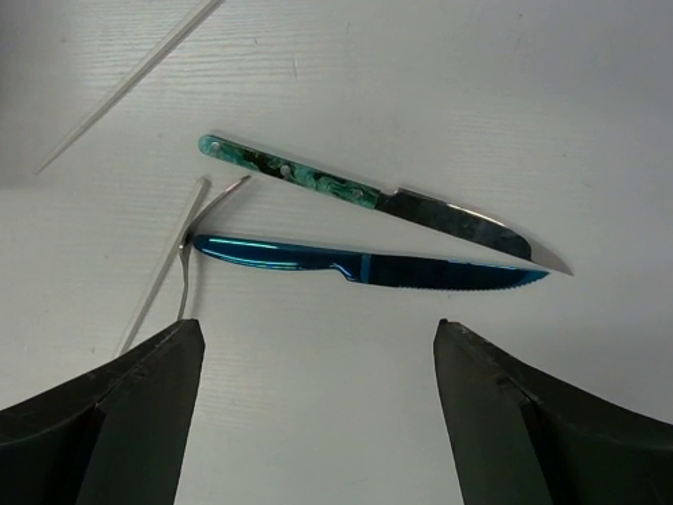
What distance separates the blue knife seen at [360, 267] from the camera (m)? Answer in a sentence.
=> The distance from the camera to the blue knife seen at [360, 267] is 0.329 metres.
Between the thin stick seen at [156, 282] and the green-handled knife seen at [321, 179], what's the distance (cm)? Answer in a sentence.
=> Going straight from the thin stick seen at [156, 282] to the green-handled knife seen at [321, 179] covers 13.0 centimetres.
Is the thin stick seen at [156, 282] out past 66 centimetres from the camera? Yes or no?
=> No
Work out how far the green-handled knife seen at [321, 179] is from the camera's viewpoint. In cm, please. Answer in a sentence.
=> Measured from the camera, the green-handled knife seen at [321, 179] is 32.0 centimetres away.
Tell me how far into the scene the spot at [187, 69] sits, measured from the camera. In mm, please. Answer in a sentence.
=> The spot at [187, 69] sits 325 millimetres from the camera.
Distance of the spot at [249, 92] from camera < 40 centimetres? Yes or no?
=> Yes
